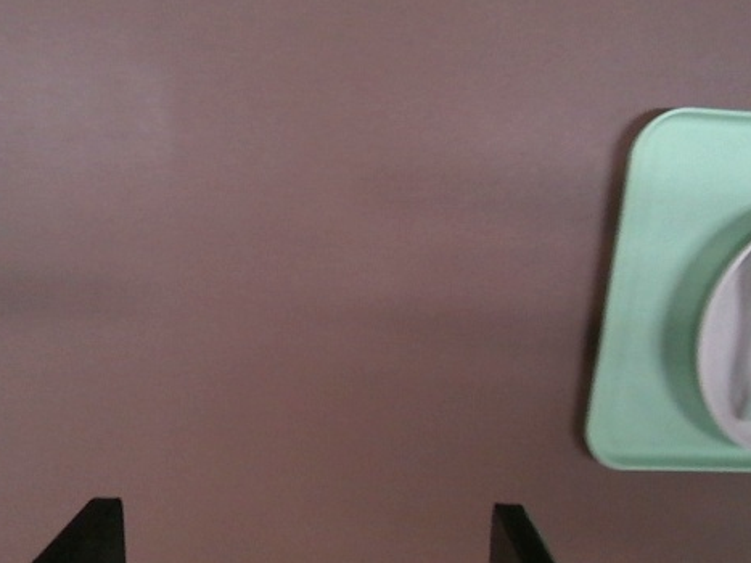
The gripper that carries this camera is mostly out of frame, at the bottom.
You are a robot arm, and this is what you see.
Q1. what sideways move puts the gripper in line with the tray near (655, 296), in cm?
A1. right 23.2 cm

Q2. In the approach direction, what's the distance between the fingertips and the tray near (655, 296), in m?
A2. 0.290 m

